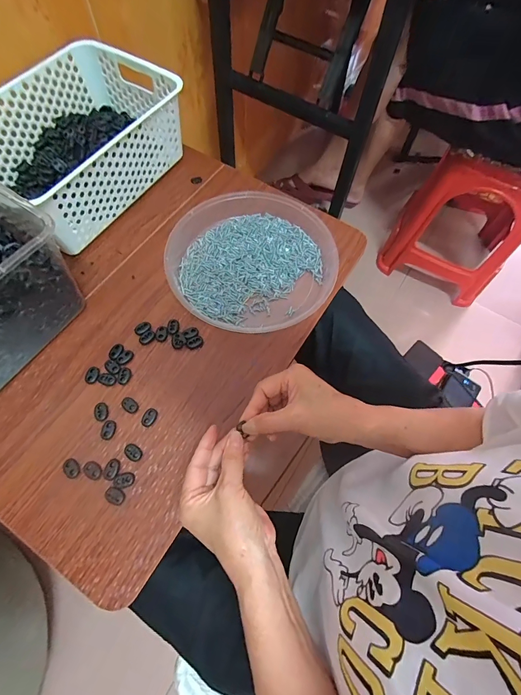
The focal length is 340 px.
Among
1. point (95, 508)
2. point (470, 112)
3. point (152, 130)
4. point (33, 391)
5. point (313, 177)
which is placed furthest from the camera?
point (313, 177)

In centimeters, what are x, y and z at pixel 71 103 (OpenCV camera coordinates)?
(-31.3, -40.4, 55.6)

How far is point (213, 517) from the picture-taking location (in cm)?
30.1

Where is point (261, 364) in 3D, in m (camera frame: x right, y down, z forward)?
(0.002, 0.021, 0.436)

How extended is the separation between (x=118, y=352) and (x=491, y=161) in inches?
35.05

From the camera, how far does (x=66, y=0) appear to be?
51.2cm

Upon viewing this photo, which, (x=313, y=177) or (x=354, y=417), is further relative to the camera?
(x=313, y=177)

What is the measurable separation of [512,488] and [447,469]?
0.055 metres

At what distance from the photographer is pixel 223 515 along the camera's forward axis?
0.294 m

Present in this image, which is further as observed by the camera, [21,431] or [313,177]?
[313,177]

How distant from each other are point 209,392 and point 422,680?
1.021 feet

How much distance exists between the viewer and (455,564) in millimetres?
213

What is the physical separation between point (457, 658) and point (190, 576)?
28.8 cm

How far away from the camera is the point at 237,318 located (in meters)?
0.460

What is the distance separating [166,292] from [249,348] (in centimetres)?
14.2

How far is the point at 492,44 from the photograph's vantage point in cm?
71.5

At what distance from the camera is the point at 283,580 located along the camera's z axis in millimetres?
293

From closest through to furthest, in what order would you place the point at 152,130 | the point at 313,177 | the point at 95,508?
1. the point at 95,508
2. the point at 152,130
3. the point at 313,177

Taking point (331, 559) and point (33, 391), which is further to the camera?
point (33, 391)

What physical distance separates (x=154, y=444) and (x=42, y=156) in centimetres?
48.1

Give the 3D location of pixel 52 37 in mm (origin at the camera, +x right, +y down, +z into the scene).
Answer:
(-326, -485, 526)

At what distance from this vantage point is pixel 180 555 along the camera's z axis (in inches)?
15.16

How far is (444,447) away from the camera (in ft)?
1.099
